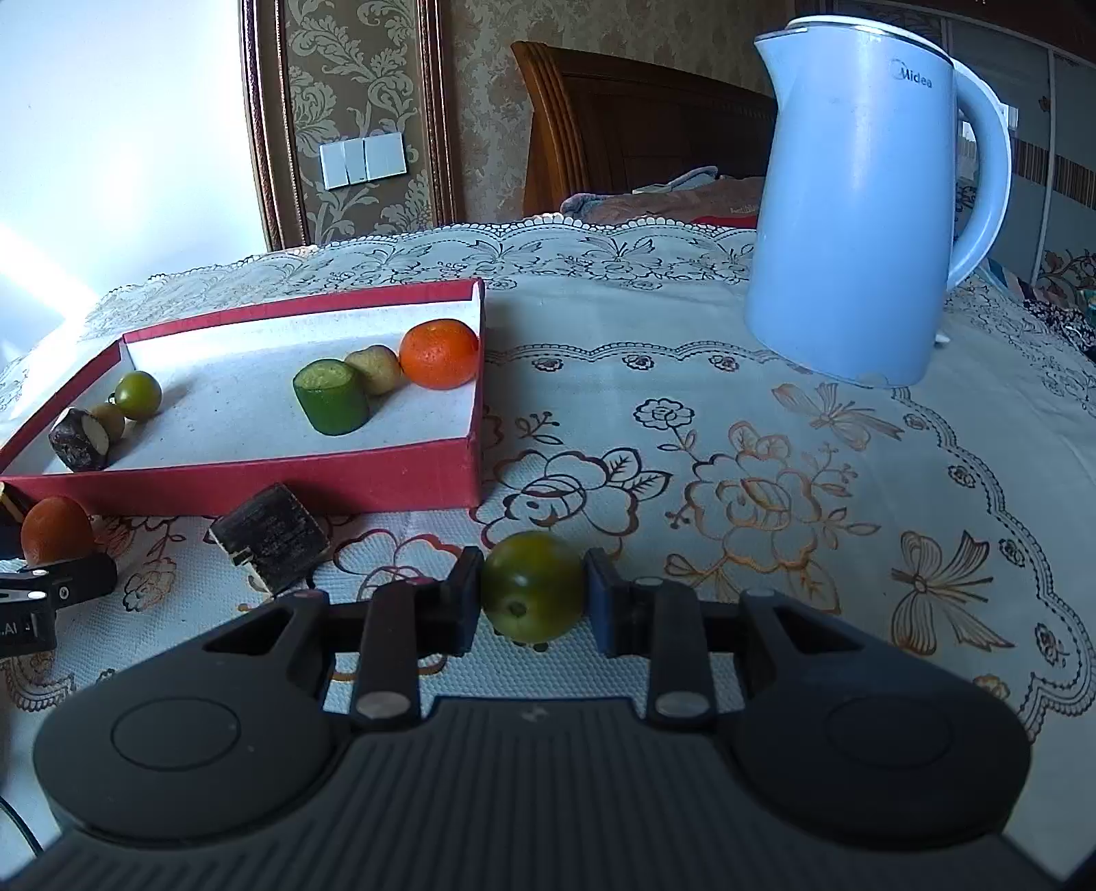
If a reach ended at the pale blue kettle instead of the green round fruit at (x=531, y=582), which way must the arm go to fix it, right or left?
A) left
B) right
A) left
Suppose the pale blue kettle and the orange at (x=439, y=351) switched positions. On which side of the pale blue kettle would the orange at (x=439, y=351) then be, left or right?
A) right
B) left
A) right
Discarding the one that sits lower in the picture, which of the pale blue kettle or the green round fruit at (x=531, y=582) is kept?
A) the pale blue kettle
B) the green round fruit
A) the pale blue kettle
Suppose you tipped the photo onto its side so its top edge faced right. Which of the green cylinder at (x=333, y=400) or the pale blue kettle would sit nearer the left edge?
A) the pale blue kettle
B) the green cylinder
B) the green cylinder
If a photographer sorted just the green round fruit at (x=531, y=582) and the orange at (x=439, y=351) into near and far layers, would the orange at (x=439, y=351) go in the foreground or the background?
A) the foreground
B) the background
B) the background
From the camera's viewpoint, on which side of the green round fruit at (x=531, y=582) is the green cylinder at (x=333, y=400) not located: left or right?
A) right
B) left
A) right
